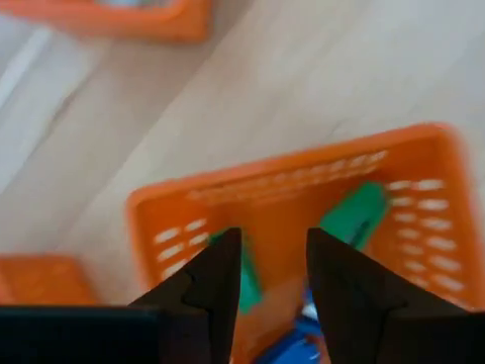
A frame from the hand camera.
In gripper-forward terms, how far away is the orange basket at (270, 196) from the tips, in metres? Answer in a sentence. Along the gripper's pointing direction, the orange basket at (270, 196) lies ahead of the fingertips by 0.055 metres.
